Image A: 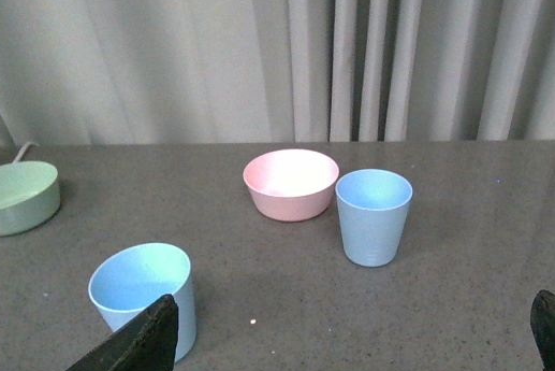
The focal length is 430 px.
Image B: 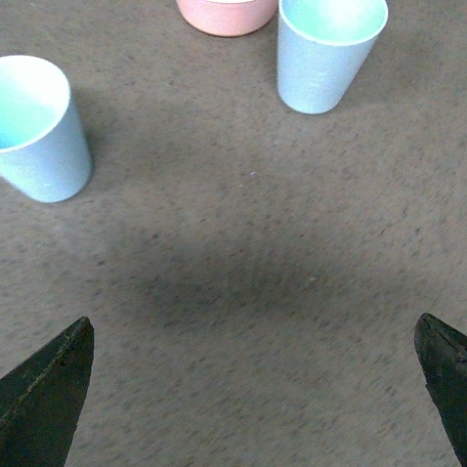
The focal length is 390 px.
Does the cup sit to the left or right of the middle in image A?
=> right
